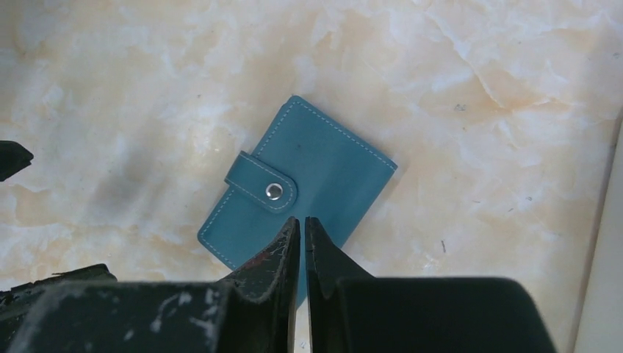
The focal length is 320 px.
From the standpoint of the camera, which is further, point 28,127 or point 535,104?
point 28,127

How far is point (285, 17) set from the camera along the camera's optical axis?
203 mm

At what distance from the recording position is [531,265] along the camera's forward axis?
18.2cm

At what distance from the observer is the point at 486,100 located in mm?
187

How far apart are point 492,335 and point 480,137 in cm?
18.1

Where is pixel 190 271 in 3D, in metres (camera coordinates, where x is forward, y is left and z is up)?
(0.207, 0.079, -0.061)

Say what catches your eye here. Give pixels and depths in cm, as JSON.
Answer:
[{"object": "card holder", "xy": [316, 165], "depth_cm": 18.1}]

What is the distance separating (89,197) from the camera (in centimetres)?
21.7

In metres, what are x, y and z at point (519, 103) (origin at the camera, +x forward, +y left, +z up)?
(0.185, -0.122, 0.044)

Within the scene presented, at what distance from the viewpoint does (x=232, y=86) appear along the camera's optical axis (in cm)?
20.6

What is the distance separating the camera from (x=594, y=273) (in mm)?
172

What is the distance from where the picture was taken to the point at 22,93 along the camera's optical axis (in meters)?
0.23

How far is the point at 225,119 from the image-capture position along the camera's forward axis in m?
0.21

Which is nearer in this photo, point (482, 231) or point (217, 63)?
point (482, 231)

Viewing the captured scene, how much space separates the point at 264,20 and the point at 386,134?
0.11 m

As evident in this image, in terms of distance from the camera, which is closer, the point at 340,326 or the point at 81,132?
the point at 340,326

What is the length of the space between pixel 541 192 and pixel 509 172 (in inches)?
0.82

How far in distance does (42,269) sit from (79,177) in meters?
0.07
